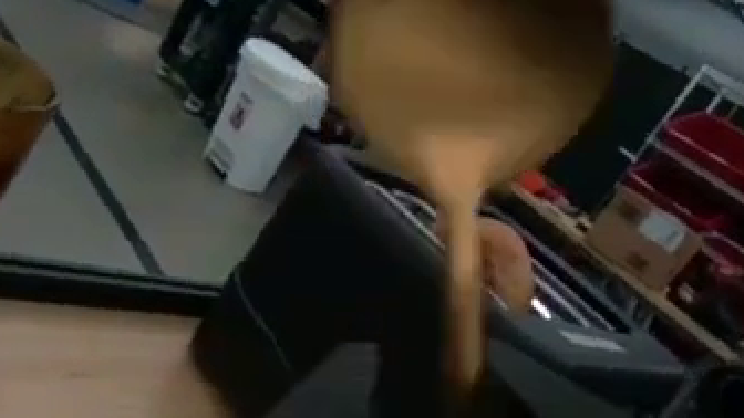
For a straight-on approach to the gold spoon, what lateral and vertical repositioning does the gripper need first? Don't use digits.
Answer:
right: one centimetre / up: five centimetres
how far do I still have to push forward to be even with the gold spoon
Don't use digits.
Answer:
three centimetres
